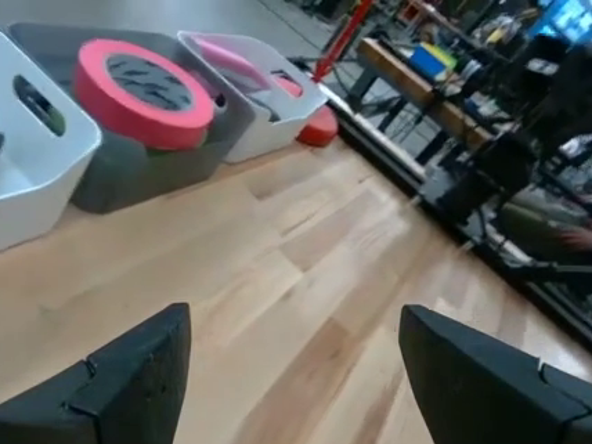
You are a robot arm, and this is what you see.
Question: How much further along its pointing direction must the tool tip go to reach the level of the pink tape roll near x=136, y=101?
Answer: About 26.5 centimeters

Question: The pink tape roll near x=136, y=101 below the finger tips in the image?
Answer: No

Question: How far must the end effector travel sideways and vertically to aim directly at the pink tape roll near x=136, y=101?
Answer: Left by 10.3 centimeters and up by 4.8 centimeters

